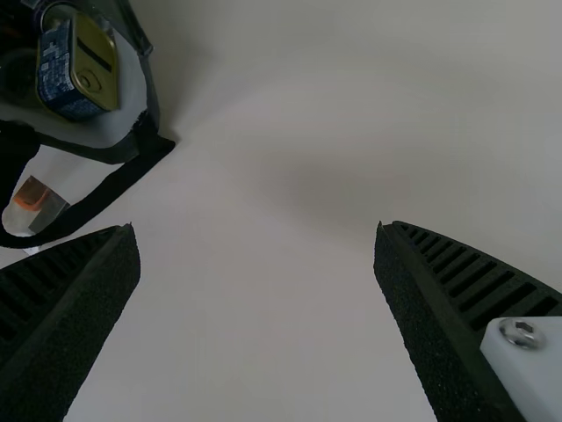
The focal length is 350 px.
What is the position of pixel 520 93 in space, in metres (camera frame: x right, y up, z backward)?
(0.183, 0.089, -0.261)

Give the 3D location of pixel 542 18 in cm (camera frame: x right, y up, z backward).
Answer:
(21.0, 15.5, -27.5)

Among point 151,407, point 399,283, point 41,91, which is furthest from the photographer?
point 41,91

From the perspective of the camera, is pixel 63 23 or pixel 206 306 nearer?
pixel 206 306

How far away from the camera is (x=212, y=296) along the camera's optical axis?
0.880 feet

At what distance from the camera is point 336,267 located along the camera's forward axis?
253 millimetres

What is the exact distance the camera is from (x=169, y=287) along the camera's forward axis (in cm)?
27.9

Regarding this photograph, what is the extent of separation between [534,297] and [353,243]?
7.26 inches

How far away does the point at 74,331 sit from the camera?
76 mm

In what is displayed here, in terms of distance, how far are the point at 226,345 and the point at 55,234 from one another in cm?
19.7

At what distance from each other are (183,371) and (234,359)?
0.041m

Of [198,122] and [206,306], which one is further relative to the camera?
[198,122]

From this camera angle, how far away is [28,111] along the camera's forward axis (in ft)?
1.038

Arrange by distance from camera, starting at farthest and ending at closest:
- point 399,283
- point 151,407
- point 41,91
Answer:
point 41,91
point 151,407
point 399,283

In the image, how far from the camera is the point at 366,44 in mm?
306

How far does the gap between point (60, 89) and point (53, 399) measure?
0.321m

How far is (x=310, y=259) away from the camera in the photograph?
260mm

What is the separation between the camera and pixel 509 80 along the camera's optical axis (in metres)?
0.266

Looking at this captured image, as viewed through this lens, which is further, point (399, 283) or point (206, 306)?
point (206, 306)

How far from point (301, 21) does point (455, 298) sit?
326mm

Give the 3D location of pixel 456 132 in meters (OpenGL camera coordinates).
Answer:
(0.134, 0.060, -0.264)

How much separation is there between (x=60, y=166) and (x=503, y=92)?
1.336 feet

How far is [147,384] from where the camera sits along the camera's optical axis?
10.19 inches
